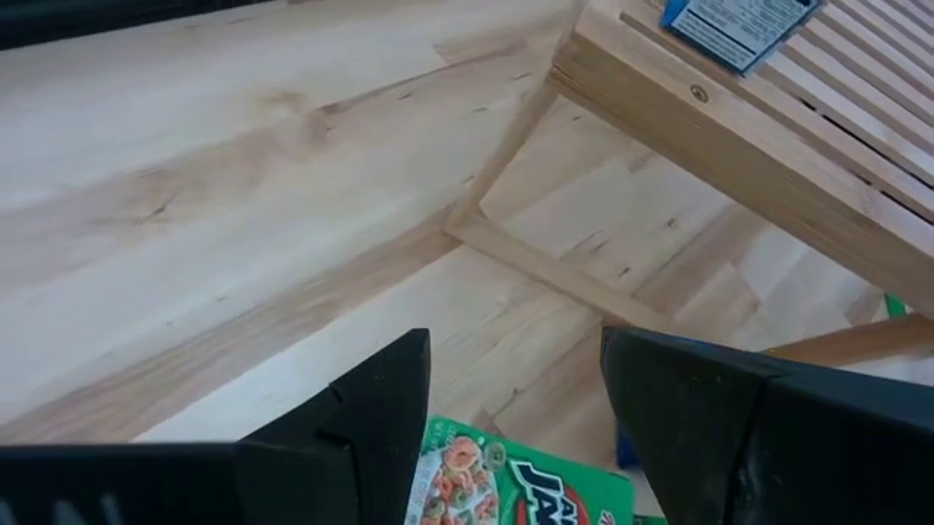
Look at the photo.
fingertips to the green cereal box located at (496, 481), forward component along the tool axis only? Answer in mm. Leave out the unit. Answer: 85
aligned with the green cereal box located at (496, 481) within 50 mm? Yes or no? Answer: no
